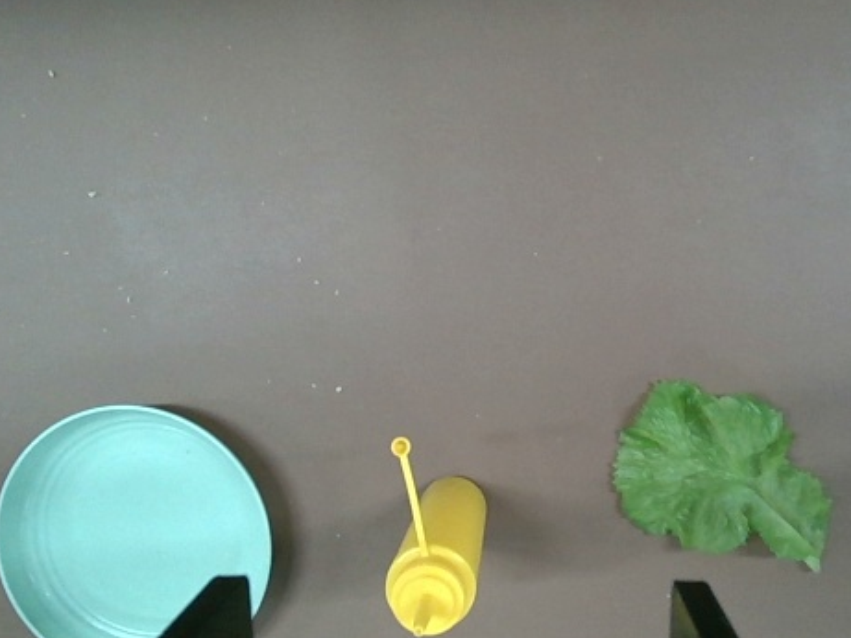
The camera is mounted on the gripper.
If paper is unrolled rightward across the image from beyond both, which of the lettuce or the yellow squeeze bottle at <431, 587> vanishes under it first? Answer: the yellow squeeze bottle
Suppose the image is mirrored top-to-bottom; is the lettuce then positioned lower in it than the yellow squeeze bottle at <431, 587>? Answer: yes
Sideways bump of the lettuce with the gripper: trailing edge is left or right, camera view? Answer: left
Cropping away the half of the image without the mint-green plate at <128, 508>, which half would be kept, left or right? Answer: left
